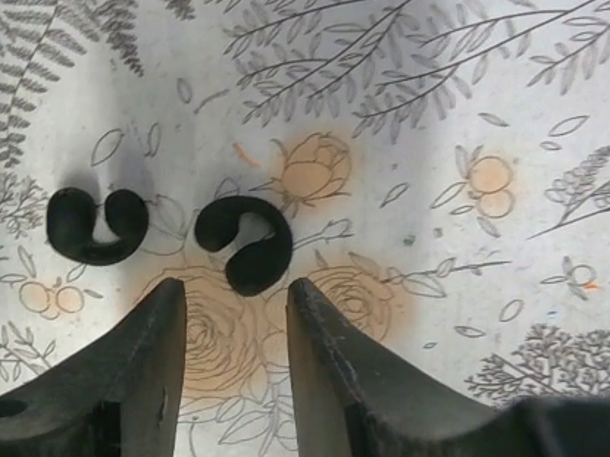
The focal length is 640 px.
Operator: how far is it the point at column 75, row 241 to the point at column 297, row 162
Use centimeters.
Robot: around 6.2 cm
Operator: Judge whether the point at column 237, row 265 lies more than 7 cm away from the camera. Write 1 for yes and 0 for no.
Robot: 1
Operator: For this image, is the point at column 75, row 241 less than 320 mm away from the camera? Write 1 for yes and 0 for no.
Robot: 1
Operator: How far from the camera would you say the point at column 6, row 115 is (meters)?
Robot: around 0.163 m
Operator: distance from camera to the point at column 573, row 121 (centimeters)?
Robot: around 16.4 cm
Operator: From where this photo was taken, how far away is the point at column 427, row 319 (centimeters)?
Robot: around 17.8 cm
